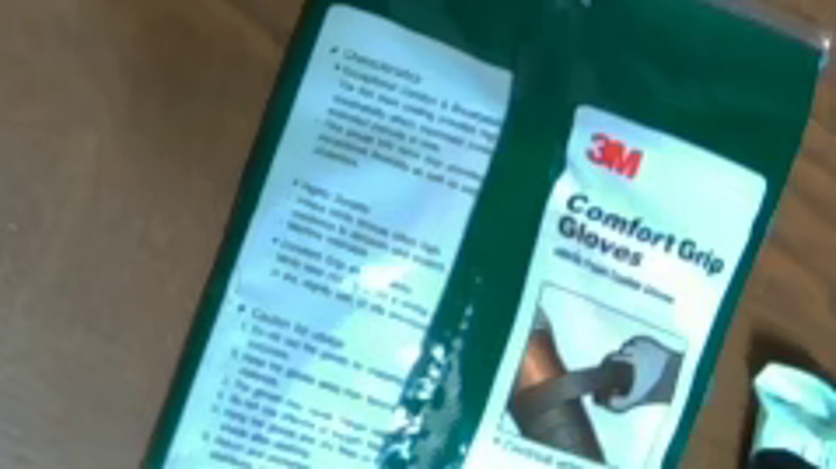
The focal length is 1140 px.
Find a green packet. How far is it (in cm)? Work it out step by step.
Position in the image: (526, 148)
Endpoints: (206, 296), (677, 465)
Apparent size = √((677 − 206)² + (465 − 296)²) = 500 px
Actual size ≈ 13.4 cm
Depth = focal length × actual size / apparent size = 1140 × 13.4 / 500 = 30.6 cm
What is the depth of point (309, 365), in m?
0.281
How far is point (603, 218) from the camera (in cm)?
29.3
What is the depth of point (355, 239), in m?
0.284
